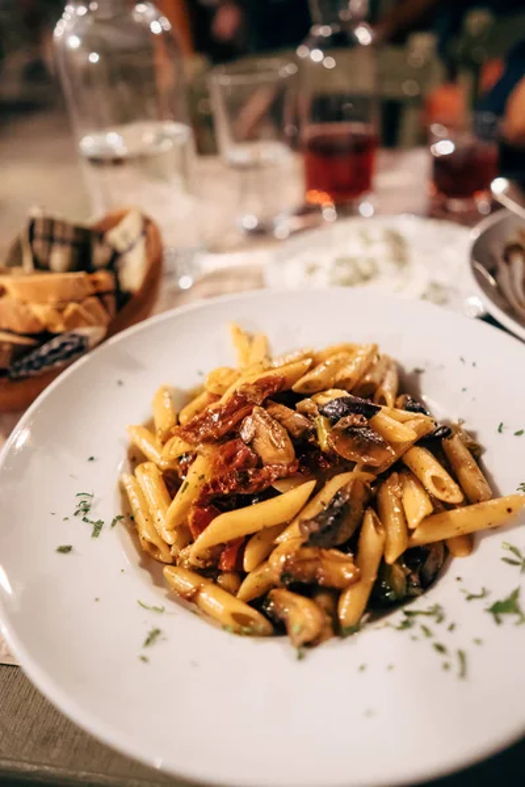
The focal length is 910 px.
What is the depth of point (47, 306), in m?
0.482
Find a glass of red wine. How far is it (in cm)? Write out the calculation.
Pixel: (465, 163)
Endpoints: (457, 213), (474, 113)
Size in the image = √((474 - 457)² + (213 - 113)²) = 101 px
Actual size ≈ 7.3 cm
Depth = focal length × actual size / size in the image = 910 × 7.3 / 101 = 65.8 cm
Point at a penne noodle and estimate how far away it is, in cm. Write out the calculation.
Pixel: (252, 520)
Endpoints: (192, 547), (313, 489)
Size in the image = √((313 - 192)² + (547 - 489)²) = 134 px
Actual size ≈ 5.6 cm
Depth = focal length × actual size / size in the image = 910 × 5.6 / 134 = 38.0 cm
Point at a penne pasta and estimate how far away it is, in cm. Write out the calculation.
Pixel: (302, 489)
Endpoints: (121, 482), (523, 501)
Size in the image = √((523 - 121)² + (501 - 482)²) = 402 px
Actual size ≈ 17.1 cm
Depth = focal length × actual size / size in the image = 910 × 17.1 / 402 = 38.7 cm
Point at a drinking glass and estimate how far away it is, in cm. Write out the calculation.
Pixel: (259, 138)
Endpoints: (250, 62), (269, 231)
Size in the image = √((269 - 250)² + (231 - 62)²) = 170 px
Actual size ≈ 12.7 cm
Depth = focal length × actual size / size in the image = 910 × 12.7 / 170 = 68.0 cm
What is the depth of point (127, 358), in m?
0.463
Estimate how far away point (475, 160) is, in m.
0.641
